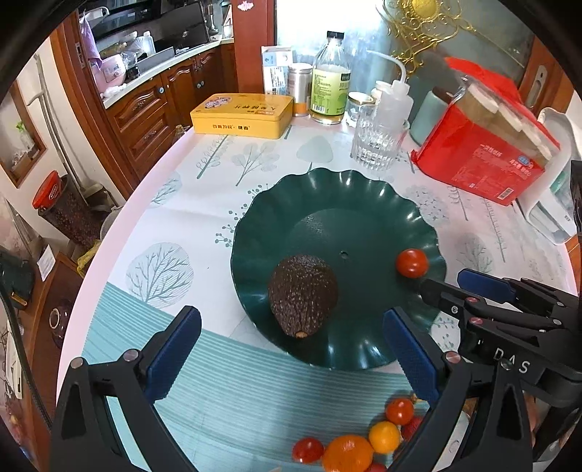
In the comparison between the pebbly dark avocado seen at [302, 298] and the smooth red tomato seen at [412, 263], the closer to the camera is the pebbly dark avocado.
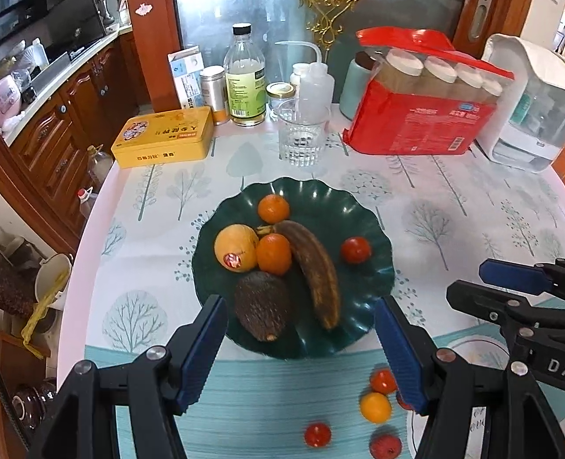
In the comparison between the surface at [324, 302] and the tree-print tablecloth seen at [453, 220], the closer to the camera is the surface at [324, 302].
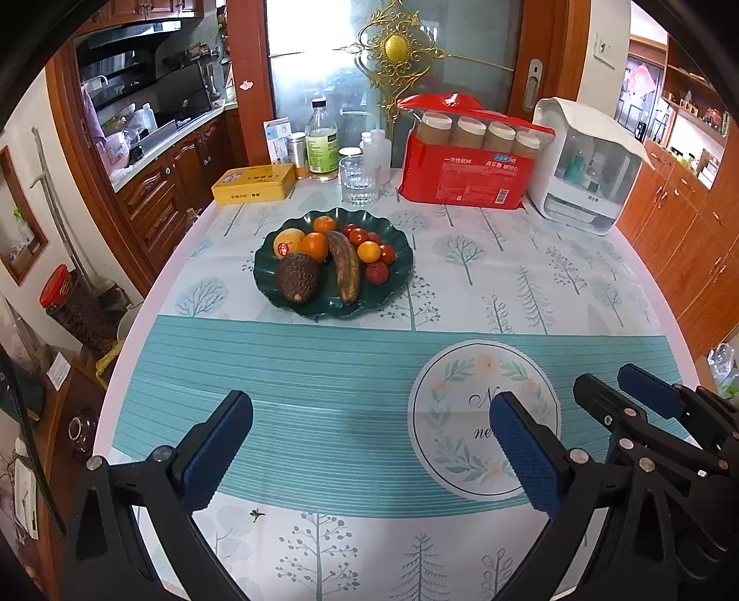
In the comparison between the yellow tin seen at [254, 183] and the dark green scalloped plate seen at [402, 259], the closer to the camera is the dark green scalloped plate.
